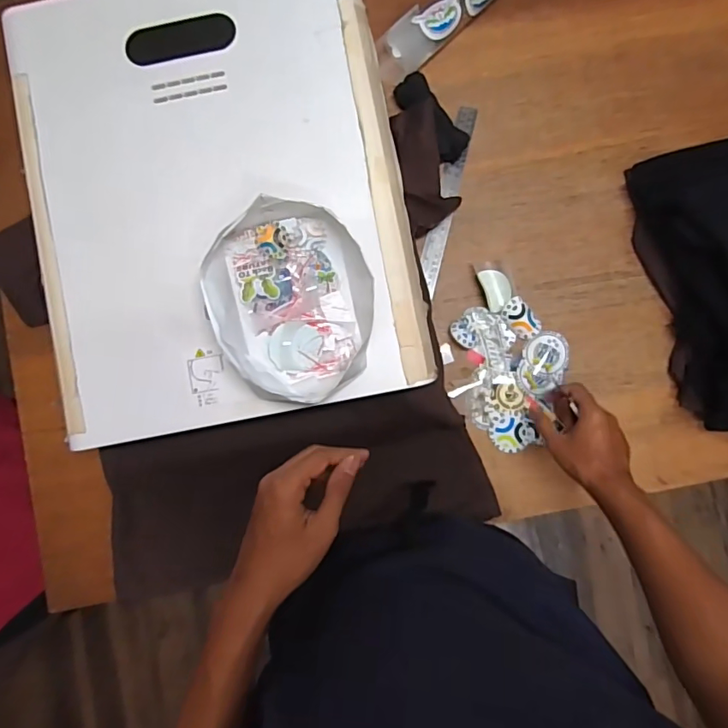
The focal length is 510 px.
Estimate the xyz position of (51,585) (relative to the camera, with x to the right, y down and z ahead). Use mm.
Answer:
(-436, 308, 709)

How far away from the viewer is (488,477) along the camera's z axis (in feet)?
2.283

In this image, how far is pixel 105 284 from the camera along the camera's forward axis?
55.2 centimetres

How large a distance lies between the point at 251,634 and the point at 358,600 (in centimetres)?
8.6

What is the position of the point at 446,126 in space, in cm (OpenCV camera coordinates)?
(11.3, -32.6, 68.5)

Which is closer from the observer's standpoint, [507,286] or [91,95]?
[91,95]

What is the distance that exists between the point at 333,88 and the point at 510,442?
489mm

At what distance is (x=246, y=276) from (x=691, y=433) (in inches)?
23.98

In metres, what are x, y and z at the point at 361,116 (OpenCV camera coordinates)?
(-0.004, -0.267, 0.539)

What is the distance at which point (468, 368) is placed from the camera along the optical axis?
694 mm

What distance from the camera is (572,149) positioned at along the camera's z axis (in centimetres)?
70.2

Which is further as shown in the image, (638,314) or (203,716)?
(638,314)

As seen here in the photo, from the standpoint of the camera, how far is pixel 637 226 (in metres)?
0.685

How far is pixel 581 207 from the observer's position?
69.3 cm

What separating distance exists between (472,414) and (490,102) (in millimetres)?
437

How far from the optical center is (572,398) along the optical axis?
0.624 metres

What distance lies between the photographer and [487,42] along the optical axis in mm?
709

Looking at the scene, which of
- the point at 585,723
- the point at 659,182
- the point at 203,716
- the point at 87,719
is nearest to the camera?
the point at 585,723

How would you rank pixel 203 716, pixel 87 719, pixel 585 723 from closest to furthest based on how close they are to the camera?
pixel 585 723, pixel 203 716, pixel 87 719

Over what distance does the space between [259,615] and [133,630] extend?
4.258 feet

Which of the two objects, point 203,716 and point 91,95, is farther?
point 91,95

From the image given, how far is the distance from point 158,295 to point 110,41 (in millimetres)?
282

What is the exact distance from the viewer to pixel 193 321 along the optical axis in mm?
576
